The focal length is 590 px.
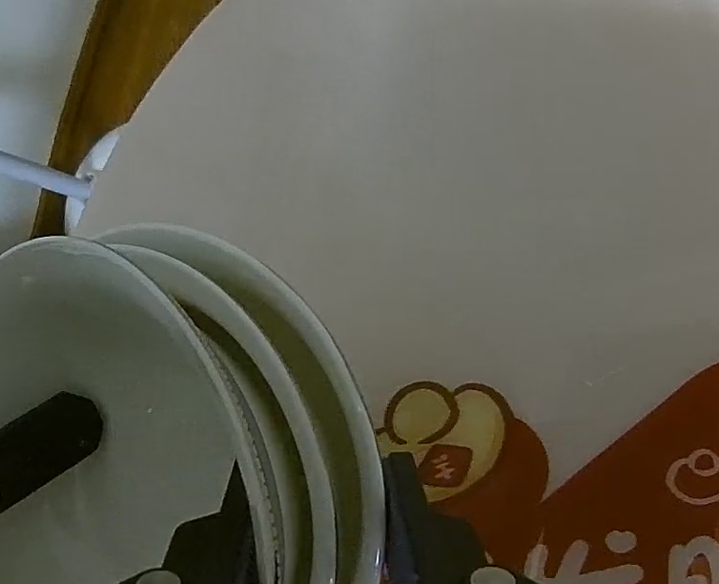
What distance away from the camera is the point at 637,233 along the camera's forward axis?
162mm

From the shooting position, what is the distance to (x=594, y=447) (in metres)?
0.158

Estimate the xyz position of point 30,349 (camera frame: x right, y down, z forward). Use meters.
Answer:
(-0.086, 0.014, 0.136)

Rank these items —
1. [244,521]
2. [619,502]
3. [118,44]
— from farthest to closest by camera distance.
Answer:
[118,44], [619,502], [244,521]

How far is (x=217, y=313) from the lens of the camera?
10.6cm

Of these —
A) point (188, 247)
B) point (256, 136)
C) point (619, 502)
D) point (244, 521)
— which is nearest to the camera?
point (244, 521)

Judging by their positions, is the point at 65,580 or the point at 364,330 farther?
the point at 364,330

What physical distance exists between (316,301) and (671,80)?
144mm

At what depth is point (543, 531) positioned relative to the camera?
161 millimetres

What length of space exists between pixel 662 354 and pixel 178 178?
20.2 centimetres

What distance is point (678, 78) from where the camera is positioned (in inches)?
6.31

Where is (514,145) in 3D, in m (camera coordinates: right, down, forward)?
(0.051, -0.048, 0.183)

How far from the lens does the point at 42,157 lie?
141.3cm

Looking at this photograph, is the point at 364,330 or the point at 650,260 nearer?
the point at 650,260

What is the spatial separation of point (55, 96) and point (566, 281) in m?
1.630

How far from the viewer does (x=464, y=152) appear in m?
0.190

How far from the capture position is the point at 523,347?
17.2 cm

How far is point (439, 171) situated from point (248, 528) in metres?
0.139

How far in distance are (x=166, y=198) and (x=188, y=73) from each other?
62 millimetres

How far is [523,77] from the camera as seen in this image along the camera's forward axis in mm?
184

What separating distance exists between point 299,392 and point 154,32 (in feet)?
5.236

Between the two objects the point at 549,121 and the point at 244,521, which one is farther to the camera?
the point at 549,121

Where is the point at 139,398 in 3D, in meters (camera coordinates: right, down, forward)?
(-0.056, 0.027, 0.141)
